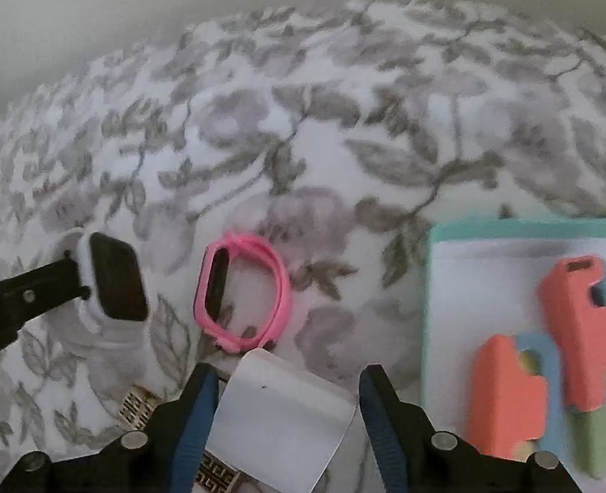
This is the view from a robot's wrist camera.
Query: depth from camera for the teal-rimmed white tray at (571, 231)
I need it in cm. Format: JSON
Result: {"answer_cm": 13.6}
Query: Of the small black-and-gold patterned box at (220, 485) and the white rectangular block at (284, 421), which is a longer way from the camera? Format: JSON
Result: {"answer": "small black-and-gold patterned box"}
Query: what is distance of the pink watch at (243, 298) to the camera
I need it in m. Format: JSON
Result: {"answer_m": 0.192}
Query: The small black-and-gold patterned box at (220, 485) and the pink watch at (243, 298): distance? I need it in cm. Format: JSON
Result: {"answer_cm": 9.9}
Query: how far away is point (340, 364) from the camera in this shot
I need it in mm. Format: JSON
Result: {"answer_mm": 163}
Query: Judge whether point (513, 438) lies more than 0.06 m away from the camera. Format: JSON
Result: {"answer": true}
